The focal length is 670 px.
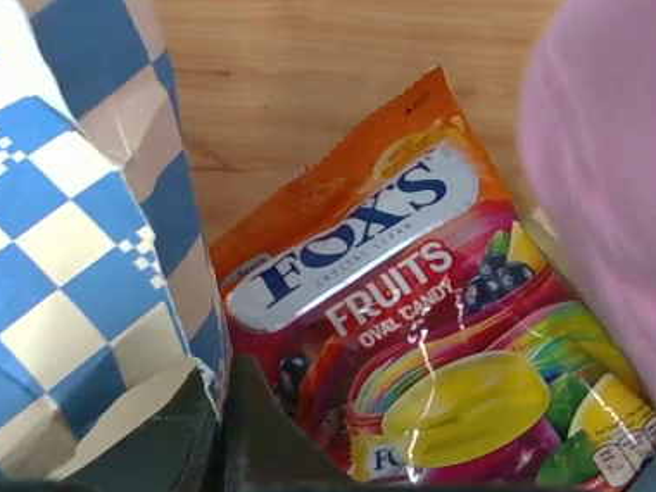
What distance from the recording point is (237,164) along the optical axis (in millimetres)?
288

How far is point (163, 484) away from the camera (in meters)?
0.075

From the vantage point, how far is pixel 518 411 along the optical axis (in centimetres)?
21.4

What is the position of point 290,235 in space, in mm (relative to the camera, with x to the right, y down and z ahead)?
(-14, -4, 250)

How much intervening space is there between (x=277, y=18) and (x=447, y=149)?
0.105 m

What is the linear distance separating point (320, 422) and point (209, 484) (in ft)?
0.474

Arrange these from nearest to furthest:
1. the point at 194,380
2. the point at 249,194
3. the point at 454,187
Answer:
the point at 194,380 < the point at 454,187 < the point at 249,194

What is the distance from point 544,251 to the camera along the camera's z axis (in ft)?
0.747

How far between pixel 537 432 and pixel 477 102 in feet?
0.439

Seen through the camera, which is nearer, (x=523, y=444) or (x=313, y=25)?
(x=523, y=444)

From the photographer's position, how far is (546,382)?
0.212 m

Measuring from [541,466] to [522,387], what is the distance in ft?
0.081

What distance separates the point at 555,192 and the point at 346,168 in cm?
7.8

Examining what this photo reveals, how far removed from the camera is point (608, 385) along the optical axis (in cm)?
20.9

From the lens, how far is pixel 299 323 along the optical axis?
22.4cm

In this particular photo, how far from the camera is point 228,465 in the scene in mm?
87

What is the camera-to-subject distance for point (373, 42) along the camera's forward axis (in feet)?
0.958

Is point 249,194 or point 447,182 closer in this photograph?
point 447,182

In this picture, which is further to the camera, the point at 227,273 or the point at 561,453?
the point at 227,273

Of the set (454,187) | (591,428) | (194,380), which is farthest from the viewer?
(454,187)

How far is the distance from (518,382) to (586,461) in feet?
0.098

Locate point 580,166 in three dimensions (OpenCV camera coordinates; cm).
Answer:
(9.1, -2.8, 25.6)

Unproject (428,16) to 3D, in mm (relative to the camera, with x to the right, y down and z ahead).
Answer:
(41, -95, 291)
